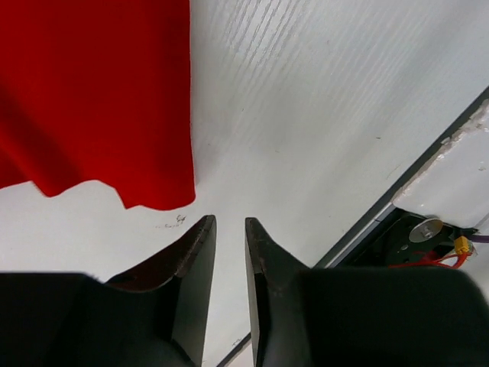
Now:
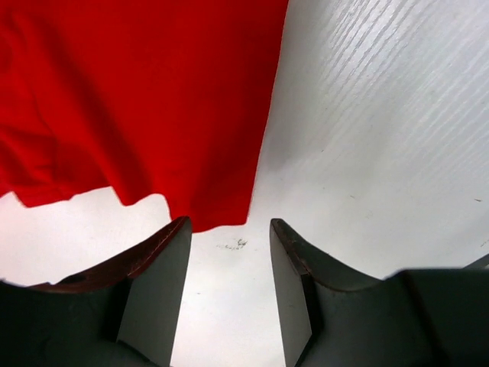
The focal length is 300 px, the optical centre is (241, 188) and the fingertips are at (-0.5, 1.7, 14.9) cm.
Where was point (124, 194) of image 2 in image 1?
[47, 186]
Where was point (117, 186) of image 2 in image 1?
[37, 180]
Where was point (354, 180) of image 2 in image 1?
[276, 135]
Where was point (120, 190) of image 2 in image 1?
[41, 183]
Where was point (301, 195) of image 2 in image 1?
[231, 158]
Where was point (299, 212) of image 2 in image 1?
[232, 174]
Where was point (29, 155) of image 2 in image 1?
out of view
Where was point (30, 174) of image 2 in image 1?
out of view
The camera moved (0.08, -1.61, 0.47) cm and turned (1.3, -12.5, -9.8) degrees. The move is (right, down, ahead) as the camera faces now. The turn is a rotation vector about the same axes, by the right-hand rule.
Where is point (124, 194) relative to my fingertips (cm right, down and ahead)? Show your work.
In image 1: (47, 186)
Lens distortion: small
Corrected for the turn = (47, 186) rotated by (-1.3, 12.5, 9.8) degrees = (132, 168)
Disparity in y = 168 - 194 = -26 px
Pixels from centre = 168 - 188 = -20 px
Depth = (focal length · move down - pixels from centre · move ahead) / disparity = (300 · (-1.61) - (-20) · 0.47) / (-26) = (-483 - (-9.4)) / (-26) = -473.6 / (-26) = 18.2 cm
Right of the camera = (x - centre x) · depth / focal length = (124 - 241) · 18.2 / 300 = -7.1 cm
Down from the camera = (y - centre y) · depth / focal length = (194 - 188) · 18.2 / 300 = 0.4 cm
From the fingertips = (right, down, depth) - fingertips = (-7.1, 0.4, 18.2) - (-0.5, 1.7, 14.9) = (-6.6, -1.3, 3.3) cm
Between the fingers? no
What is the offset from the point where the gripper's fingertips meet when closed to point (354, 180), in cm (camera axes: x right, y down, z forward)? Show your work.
In image 1: (276, 135)
Lens distortion: small
Corrected for the turn = (276, 135) rotated by (-1.3, 12.5, 9.8) degrees = (353, 152)
Disparity in y = 152 - 180 = -28 px
Pixels from centre = 152 - 188 = -36 px
Depth = (focal length · move down - pixels from centre · move ahead) / disparity = (300 · (-1.61) - (-36) · 0.47) / (-28) = (-483 - (-16.92)) / (-28) = -466.08 / (-28) = 16.6 cm
Right of the camera = (x - centre x) · depth / focal length = (354 - 241) · 16.6 / 300 = 6.3 cm
Down from the camera = (y - centre y) · depth / focal length = (180 - 188) · 16.6 / 300 = -0.4 cm
From the fingertips = (right, down, depth) - fingertips = (6.3, -0.4, 16.6) - (-0.5, 1.7, 14.9) = (6.8, -2.1, 1.7) cm
Between the fingers? no
